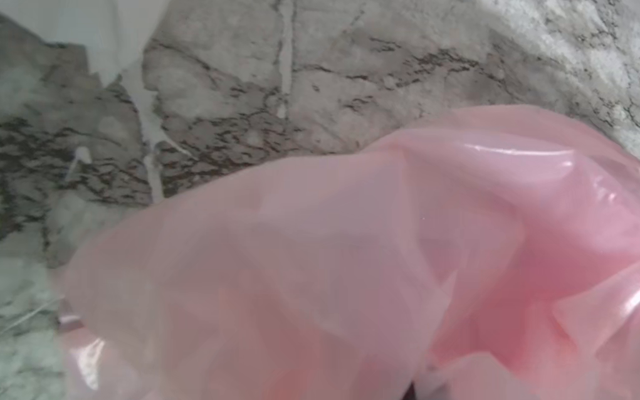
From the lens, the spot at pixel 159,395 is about 146 millimetres away.
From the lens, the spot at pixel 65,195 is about 140 millimetres away.
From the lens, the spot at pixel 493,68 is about 189 millimetres away.
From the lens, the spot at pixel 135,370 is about 146 millimetres away.
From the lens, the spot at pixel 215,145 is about 151 millimetres away.
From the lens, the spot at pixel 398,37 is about 170 millimetres away.
